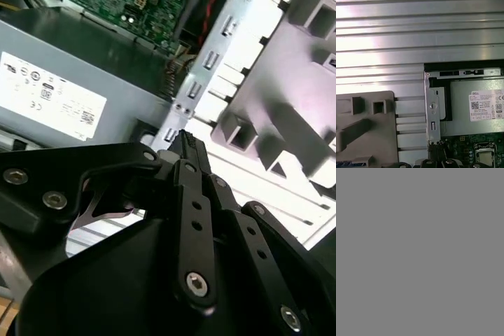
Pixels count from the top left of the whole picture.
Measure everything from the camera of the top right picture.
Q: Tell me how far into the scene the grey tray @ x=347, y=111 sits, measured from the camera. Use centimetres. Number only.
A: 37.3
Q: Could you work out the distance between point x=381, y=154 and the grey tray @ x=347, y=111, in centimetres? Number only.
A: 12.7
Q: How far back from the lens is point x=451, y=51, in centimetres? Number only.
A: 38.5
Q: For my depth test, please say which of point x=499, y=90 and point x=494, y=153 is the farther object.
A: point x=494, y=153
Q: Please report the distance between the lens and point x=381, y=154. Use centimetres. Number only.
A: 36.6
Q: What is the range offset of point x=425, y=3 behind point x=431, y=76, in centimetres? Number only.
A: 17.8
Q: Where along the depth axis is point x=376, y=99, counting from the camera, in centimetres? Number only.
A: 37.5
